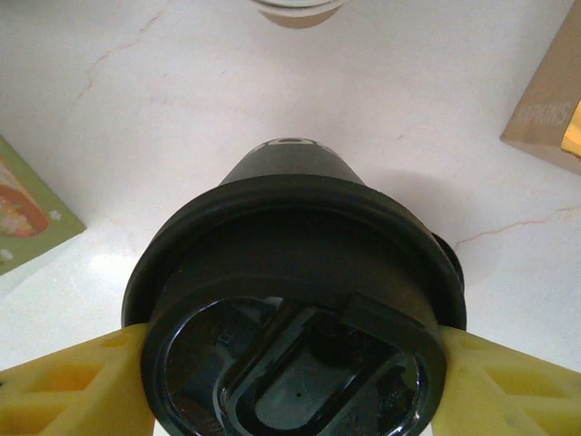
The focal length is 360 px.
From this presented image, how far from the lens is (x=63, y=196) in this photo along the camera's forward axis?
265mm

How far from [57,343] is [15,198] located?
139 mm

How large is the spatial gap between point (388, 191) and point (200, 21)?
6.70 inches

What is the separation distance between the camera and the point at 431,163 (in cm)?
24.9

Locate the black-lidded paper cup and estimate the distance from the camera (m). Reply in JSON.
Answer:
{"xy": [295, 300], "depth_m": 0.068}

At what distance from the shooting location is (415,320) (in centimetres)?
6.8

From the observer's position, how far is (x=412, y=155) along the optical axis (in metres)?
0.248

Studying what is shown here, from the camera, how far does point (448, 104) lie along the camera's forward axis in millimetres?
238

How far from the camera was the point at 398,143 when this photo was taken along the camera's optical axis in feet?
0.807

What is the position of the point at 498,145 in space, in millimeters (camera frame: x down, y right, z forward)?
(-50, 145, 244)

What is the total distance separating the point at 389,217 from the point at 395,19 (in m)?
0.196

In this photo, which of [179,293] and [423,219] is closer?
[179,293]

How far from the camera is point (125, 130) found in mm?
250

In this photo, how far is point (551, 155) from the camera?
0.218 m

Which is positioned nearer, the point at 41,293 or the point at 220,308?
the point at 220,308

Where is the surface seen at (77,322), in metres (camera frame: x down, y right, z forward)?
(0.088, -0.177, 0.296)

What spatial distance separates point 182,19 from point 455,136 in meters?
0.197
